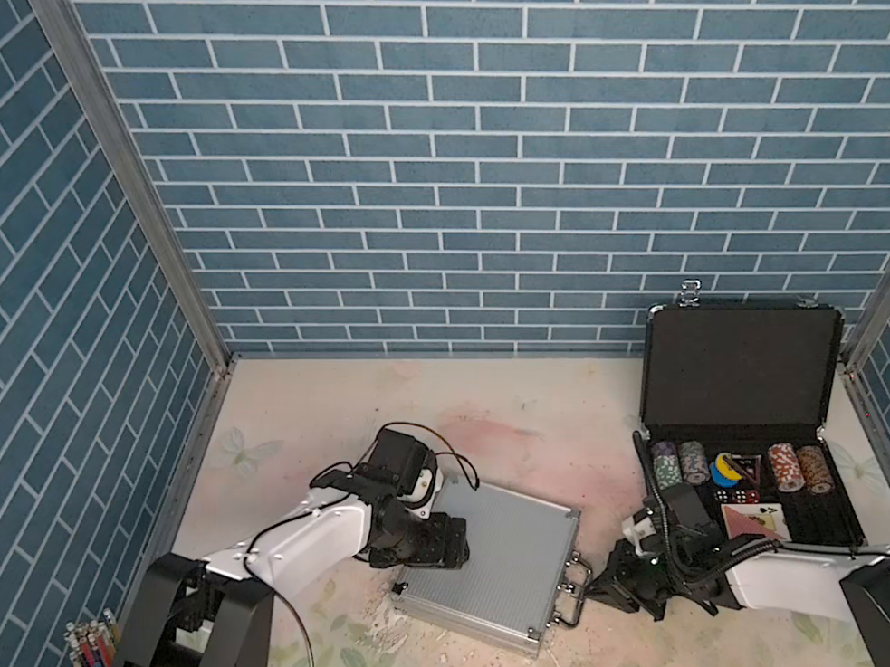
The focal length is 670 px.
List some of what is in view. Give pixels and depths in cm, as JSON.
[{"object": "brown blue chip stack", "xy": [818, 476], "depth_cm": 102.2}]
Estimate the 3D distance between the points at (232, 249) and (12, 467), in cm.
49.0
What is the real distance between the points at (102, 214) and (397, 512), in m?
0.64
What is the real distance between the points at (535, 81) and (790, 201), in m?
0.44
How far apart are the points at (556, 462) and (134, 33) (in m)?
0.82
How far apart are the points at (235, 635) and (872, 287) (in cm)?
114.6
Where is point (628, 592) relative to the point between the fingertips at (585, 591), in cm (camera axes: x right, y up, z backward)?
4.5, 2.2, 8.9
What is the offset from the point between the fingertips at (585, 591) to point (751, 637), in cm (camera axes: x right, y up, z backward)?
22.3, -5.8, 2.0
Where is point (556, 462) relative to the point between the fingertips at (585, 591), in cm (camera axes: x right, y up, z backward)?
-3.0, 16.8, -16.1
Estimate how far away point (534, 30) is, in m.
0.84
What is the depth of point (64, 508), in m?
0.84
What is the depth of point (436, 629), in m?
0.91
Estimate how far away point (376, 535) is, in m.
0.68
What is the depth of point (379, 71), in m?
0.88
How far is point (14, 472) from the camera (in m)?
0.75
